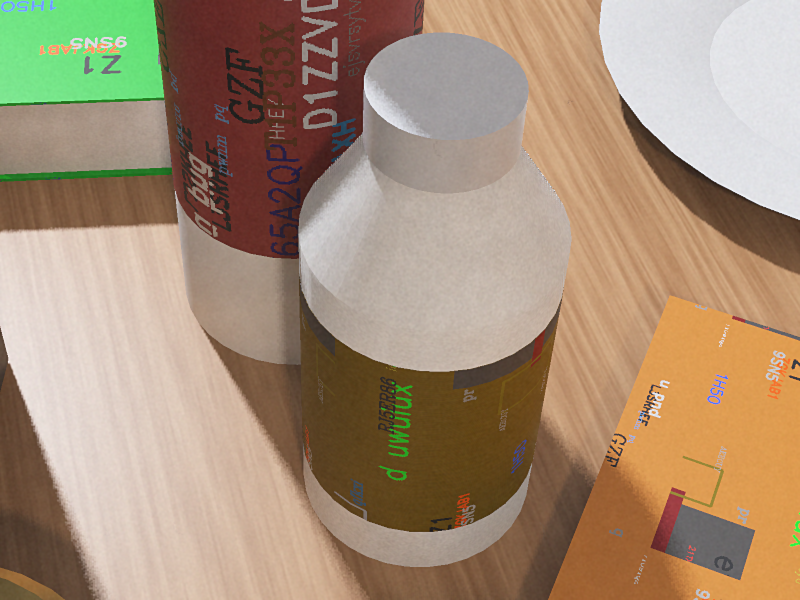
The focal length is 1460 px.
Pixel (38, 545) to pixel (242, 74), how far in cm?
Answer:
That's roughly 12.0 centimeters.
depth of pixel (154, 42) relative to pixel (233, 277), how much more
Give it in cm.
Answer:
It's 5.9 centimeters farther away.
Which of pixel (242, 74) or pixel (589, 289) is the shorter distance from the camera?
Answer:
Pixel (242, 74) is closer to the camera.
